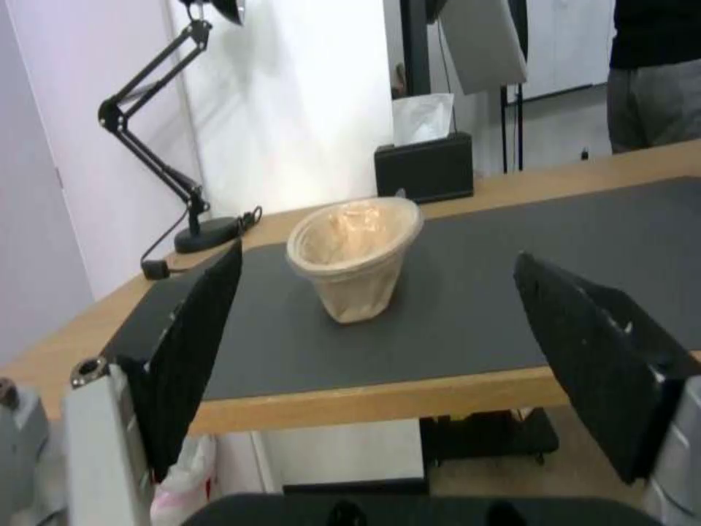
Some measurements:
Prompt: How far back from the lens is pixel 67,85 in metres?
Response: approx. 0.921m

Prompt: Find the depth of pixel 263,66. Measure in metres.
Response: approx. 0.876m

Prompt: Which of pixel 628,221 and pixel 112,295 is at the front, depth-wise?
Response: pixel 628,221

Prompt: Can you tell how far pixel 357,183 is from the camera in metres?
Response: approx. 0.912m

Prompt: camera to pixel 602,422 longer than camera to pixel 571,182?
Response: no

